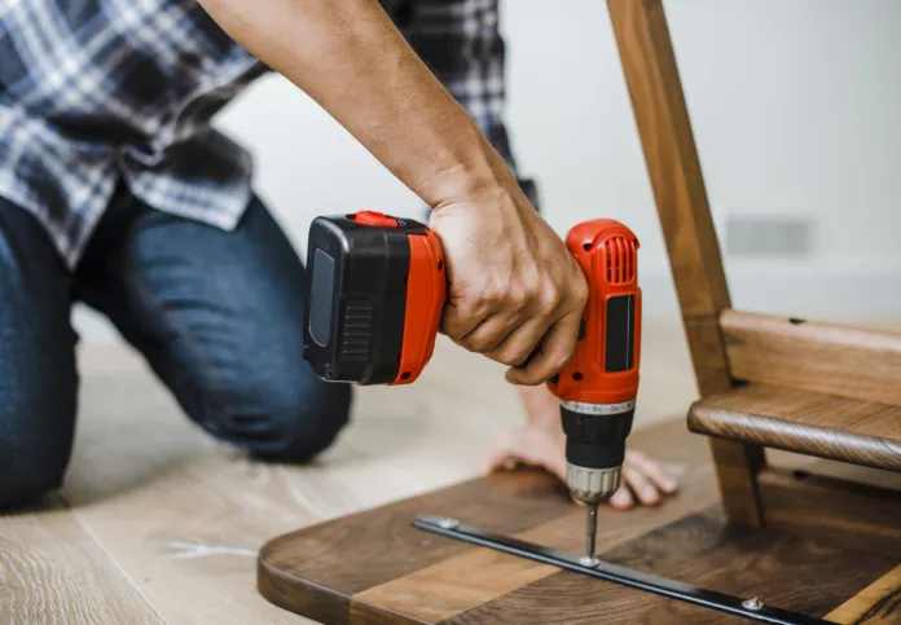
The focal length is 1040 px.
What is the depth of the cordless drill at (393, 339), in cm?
85.5
